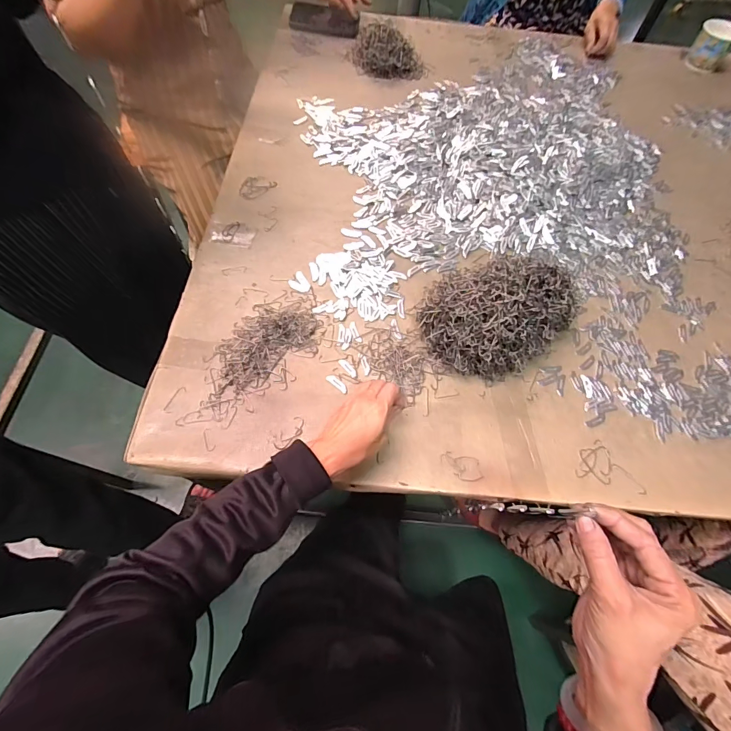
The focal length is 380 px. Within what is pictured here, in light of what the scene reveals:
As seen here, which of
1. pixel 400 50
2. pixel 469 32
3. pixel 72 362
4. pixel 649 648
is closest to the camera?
pixel 649 648

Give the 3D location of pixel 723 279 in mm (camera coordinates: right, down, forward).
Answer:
(630, -151, 668)

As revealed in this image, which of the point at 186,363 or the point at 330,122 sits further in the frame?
the point at 330,122

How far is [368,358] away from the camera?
1.859 feet

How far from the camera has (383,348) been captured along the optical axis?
57.6cm

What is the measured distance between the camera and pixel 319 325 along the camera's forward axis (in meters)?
0.59

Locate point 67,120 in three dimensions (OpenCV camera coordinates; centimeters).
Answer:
(-41.1, -33.8, 52.3)

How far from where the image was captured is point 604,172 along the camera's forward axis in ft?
2.34

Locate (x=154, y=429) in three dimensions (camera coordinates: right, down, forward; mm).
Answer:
(-277, 84, 500)

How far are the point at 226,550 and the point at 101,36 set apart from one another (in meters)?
0.89

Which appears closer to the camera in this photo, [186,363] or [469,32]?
[186,363]

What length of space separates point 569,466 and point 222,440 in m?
0.47

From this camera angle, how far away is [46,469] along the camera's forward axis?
668mm

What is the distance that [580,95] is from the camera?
89.4cm

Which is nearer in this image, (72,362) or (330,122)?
(330,122)

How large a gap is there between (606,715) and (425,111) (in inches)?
36.52

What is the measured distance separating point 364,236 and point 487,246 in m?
0.22

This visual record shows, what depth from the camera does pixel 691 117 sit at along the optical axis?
0.88 metres

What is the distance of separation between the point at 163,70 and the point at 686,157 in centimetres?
115.9

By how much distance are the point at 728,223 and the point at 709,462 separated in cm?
51.2

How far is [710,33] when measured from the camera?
916mm

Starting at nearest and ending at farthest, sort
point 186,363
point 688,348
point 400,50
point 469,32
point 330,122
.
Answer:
point 186,363, point 688,348, point 330,122, point 400,50, point 469,32

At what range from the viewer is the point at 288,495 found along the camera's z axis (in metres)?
0.38
